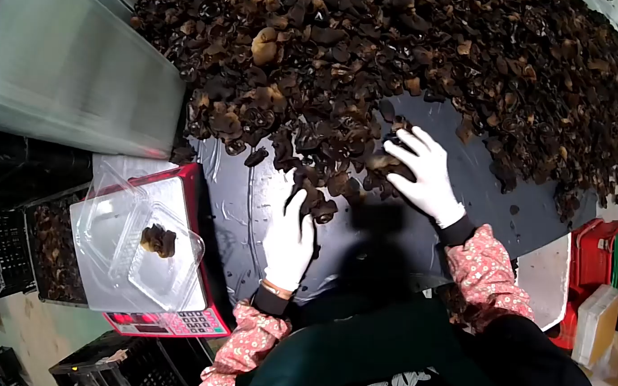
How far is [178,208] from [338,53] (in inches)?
14.65

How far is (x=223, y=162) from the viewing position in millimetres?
504

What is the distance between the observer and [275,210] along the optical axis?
1.375 feet

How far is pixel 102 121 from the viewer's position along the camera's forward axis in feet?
0.965

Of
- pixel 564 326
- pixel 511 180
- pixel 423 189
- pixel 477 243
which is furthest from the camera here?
pixel 564 326

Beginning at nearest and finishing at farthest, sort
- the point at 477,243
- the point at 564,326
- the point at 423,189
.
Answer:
1. the point at 477,243
2. the point at 423,189
3. the point at 564,326

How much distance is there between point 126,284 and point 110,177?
0.615 ft

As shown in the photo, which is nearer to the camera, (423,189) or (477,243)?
(477,243)

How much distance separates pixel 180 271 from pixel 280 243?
0.558ft

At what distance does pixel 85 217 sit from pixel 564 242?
4.427 feet

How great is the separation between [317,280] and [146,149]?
0.392 metres

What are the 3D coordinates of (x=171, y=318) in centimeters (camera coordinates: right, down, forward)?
(-26.6, 23.8, 43.7)

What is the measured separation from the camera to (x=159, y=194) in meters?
0.394

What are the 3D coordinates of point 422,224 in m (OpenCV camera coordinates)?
(0.218, 0.060, 0.494)

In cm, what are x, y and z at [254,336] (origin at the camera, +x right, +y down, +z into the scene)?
(-8.2, 20.9, 35.7)

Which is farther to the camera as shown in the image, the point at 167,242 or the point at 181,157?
the point at 181,157

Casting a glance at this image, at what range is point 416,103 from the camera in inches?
19.75

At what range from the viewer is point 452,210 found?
1.354 ft

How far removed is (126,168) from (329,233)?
460 mm

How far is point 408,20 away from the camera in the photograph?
39.4 cm

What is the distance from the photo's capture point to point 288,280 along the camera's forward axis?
41.1 cm

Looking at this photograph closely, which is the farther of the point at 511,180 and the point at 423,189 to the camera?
the point at 511,180

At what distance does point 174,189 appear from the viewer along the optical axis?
0.395 meters
